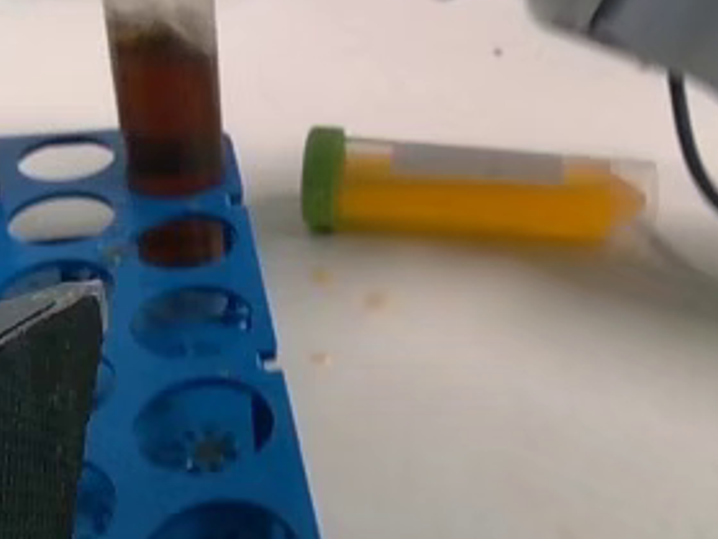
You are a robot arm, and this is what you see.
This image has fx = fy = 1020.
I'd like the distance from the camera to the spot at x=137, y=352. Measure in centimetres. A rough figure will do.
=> 22 centimetres
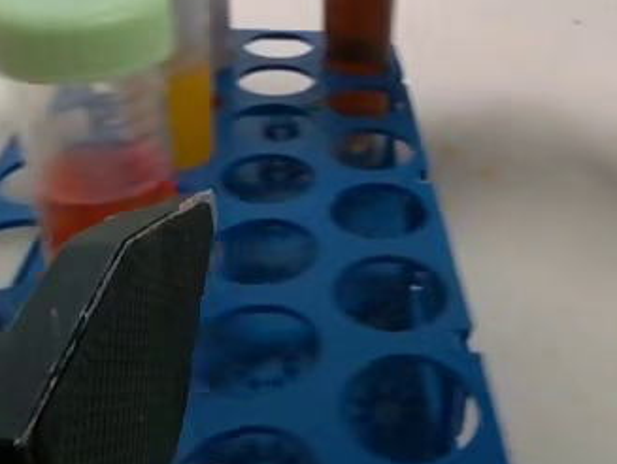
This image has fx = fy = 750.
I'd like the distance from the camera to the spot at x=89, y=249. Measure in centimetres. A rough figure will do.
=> 8 centimetres
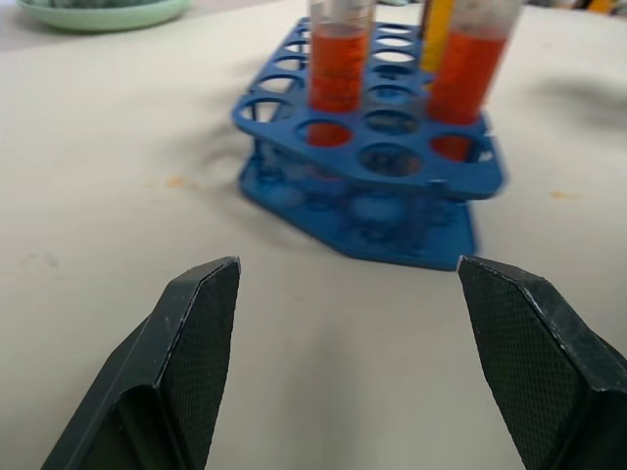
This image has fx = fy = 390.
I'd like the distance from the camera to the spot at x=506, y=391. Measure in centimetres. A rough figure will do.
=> 8 centimetres
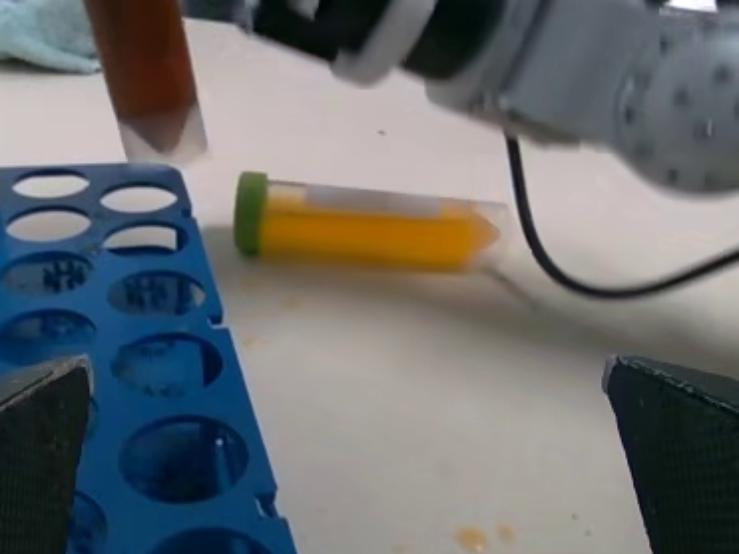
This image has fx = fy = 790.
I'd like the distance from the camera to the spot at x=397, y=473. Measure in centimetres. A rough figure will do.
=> 23 centimetres
